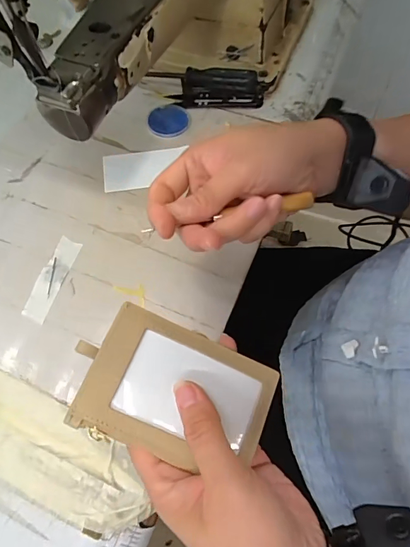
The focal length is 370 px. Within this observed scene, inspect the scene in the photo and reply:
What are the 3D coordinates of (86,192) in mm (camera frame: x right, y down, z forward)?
(-126, -86, 397)

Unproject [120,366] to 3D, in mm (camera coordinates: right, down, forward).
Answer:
(-49, 53, 214)

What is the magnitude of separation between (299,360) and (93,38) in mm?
350

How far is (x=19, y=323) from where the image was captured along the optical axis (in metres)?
0.335

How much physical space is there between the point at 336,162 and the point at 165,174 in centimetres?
12.6

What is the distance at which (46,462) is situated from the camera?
28.9 centimetres

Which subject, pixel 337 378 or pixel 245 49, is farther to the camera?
pixel 245 49

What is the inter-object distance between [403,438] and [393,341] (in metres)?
0.060

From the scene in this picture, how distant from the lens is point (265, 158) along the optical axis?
23.8 centimetres

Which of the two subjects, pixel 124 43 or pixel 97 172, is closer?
pixel 124 43

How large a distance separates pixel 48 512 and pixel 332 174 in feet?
1.066

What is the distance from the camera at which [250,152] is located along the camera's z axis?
9.15 inches

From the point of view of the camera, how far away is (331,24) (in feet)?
1.779

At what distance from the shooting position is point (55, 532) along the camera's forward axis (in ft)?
0.876

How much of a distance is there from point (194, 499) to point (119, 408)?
61mm

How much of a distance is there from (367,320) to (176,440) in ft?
0.636

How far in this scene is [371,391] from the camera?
0.957 feet

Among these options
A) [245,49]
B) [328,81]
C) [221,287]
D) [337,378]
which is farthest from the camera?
[328,81]

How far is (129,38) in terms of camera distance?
284 mm

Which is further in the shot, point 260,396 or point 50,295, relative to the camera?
point 50,295

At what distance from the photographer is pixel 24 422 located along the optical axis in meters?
0.303

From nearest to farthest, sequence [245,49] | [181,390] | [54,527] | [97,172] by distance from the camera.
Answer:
[181,390]
[54,527]
[97,172]
[245,49]

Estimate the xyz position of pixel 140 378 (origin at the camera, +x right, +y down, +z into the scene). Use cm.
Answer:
(-3.7, 6.1, 21.5)
